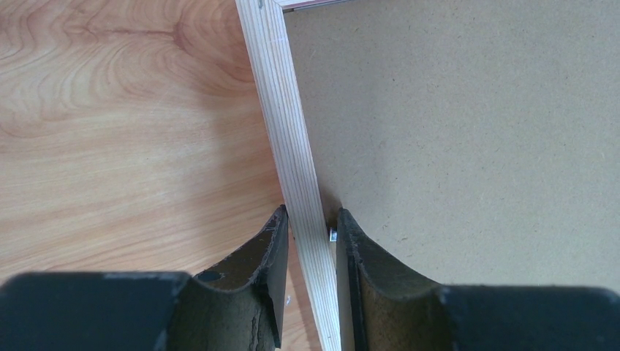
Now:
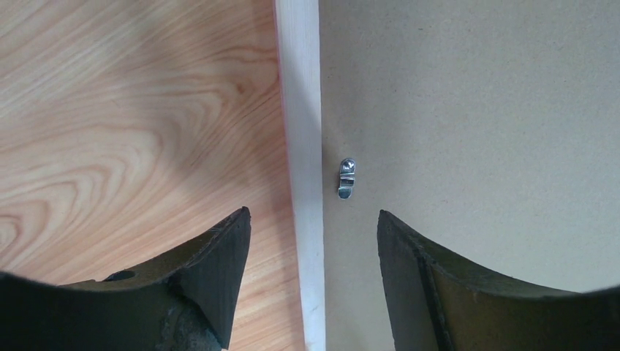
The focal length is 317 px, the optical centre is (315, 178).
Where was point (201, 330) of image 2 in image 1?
on the gripper
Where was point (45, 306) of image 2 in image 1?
on the gripper
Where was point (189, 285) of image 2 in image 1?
on the gripper
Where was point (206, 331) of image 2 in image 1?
on the gripper
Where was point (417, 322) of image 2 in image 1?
on the gripper
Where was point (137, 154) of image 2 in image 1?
out of view
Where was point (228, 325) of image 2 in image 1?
on the gripper
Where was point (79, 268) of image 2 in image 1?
out of view
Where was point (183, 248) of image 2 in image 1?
on the gripper
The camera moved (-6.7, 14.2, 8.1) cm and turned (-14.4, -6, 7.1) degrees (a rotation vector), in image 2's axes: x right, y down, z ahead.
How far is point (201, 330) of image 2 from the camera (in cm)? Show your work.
Match in image 1: it moves with the camera, so can't triangulate
Depth ≈ 8.2 cm
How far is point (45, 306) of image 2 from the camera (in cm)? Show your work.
Match in image 1: it moves with the camera, so can't triangulate
Depth ≈ 3.8 cm
